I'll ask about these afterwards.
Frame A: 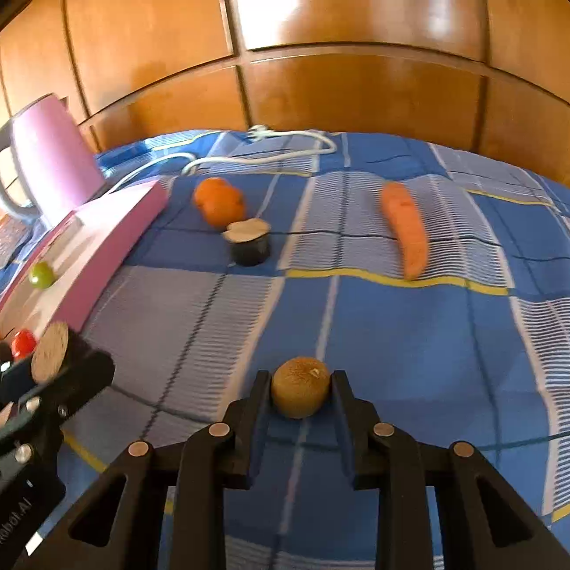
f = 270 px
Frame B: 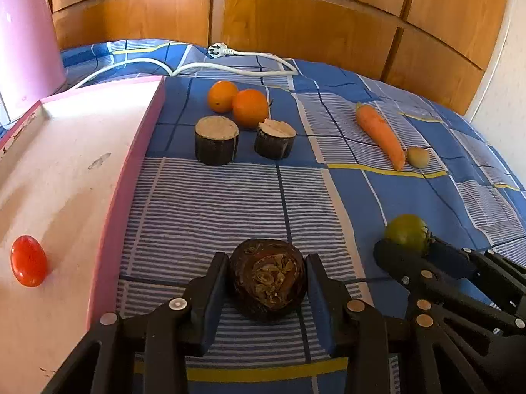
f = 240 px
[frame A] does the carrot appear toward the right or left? right
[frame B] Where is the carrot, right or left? right
